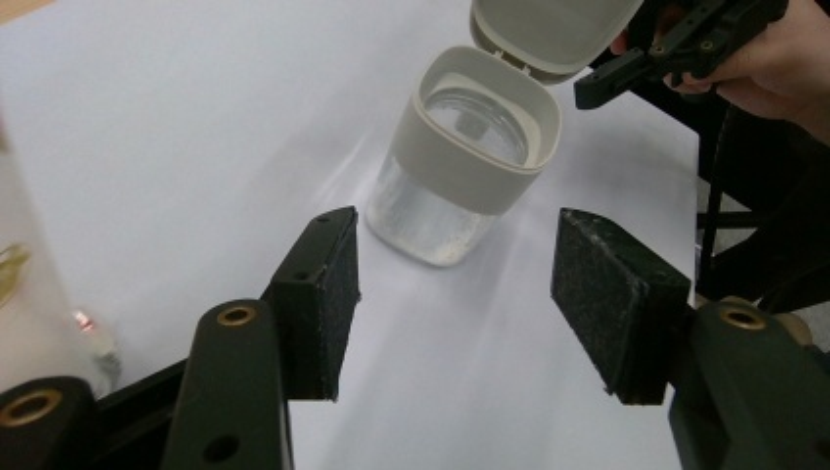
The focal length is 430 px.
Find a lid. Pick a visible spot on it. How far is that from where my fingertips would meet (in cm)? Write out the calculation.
Where the fingertips would meet: pixel (452, 242), depth: about 11.2 cm
Lid: pixel (551, 34), depth: about 22.3 cm
Ahead = object depth - fingertip depth = 22.3 - 11.2 = 11.1 cm
Right of the fingertips: about 6.2 cm
Down from the fingertips: about -10.8 cm
Total distance = sqrt(ahead^2 + right^2 + down^2) = sqrt(11.1^2 + 6.2^2 + (-10.8)^2) = 16.7 cm
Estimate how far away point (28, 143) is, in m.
0.230
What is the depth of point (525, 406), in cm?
24.5
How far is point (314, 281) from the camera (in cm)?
7.5
